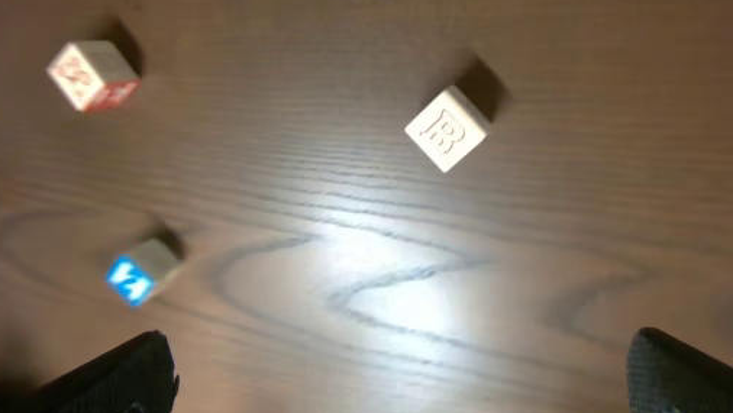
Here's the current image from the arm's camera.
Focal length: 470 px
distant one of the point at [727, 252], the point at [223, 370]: the point at [223, 370]
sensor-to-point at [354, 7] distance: 25.2 centimetres
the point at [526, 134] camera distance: 24.5 centimetres
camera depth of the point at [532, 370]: 29.0 centimetres
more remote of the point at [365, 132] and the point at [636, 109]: the point at [365, 132]
